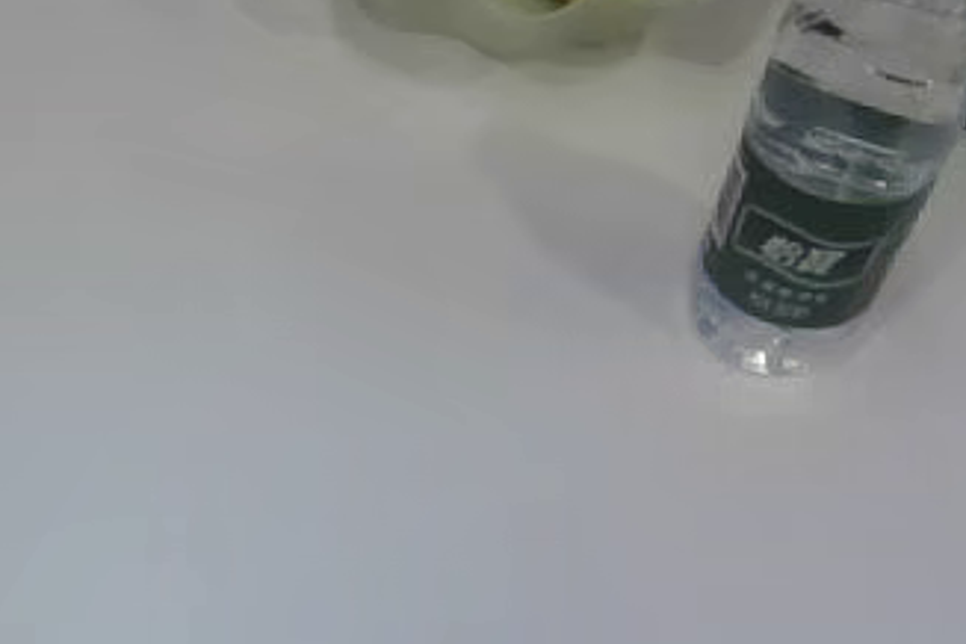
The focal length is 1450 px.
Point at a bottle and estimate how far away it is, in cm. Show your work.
Pixel: (872, 75)
Edges: (767, 79), (951, 143)
Apparent size = sqrt((951 - 767)^2 + (143 - 79)^2) = 195 px
Real size ≈ 5.4 cm
Distance = focal length * real size / apparent size = 1450 * 5.4 / 195 = 40.2 cm
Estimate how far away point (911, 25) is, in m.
0.397
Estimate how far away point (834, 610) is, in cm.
43.7
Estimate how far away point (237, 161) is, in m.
0.535
